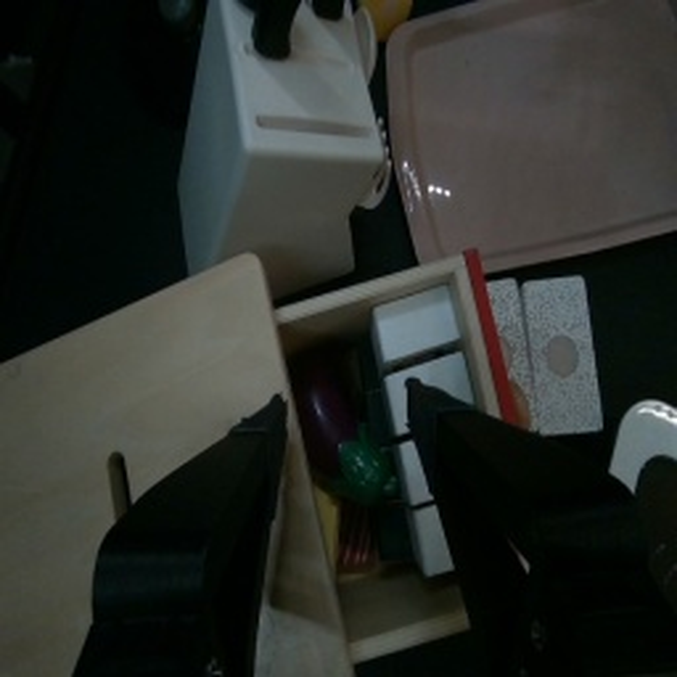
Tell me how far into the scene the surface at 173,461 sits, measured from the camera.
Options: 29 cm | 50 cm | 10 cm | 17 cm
17 cm
